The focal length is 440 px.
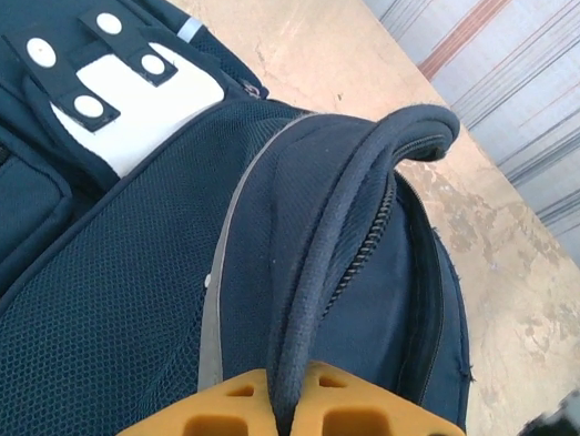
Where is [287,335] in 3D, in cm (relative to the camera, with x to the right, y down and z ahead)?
(0.0, 2.1, 7.6)

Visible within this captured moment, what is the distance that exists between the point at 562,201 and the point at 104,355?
26.62 inches

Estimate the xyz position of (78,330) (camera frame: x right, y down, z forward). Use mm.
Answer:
(-77, 41, 154)

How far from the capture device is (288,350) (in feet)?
0.245

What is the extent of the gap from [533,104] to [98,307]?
65.6cm

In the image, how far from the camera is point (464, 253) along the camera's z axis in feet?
1.580

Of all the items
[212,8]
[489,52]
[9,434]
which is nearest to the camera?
[9,434]

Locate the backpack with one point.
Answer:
(372, 185)

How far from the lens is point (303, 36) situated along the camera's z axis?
20.72 inches

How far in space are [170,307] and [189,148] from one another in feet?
0.267

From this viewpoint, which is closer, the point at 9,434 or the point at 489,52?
the point at 9,434

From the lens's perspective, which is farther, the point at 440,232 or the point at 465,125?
the point at 465,125

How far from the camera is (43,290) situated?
157mm

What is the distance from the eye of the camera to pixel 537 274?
21.43 inches

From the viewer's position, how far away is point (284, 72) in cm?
46.7

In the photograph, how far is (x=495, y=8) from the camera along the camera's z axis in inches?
24.56

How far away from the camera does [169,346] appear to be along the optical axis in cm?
16.1

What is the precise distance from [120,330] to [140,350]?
1.1cm
